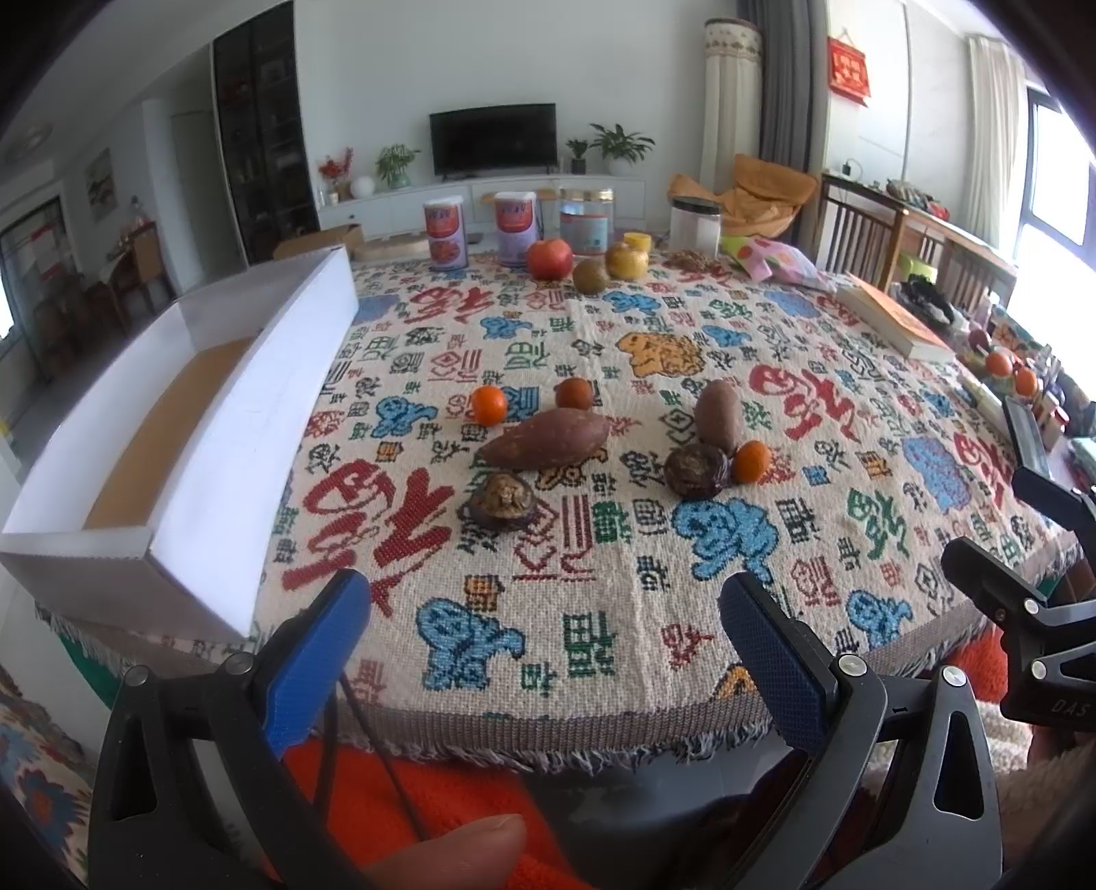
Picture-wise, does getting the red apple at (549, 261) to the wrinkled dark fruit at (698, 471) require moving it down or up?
down

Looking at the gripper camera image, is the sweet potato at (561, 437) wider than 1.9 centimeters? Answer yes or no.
yes

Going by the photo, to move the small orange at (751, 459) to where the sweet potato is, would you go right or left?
left

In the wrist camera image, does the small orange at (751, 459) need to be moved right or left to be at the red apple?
left

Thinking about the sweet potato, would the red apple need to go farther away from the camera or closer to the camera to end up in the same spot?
closer

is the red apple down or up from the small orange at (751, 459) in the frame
up

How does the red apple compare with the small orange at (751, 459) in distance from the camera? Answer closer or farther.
farther

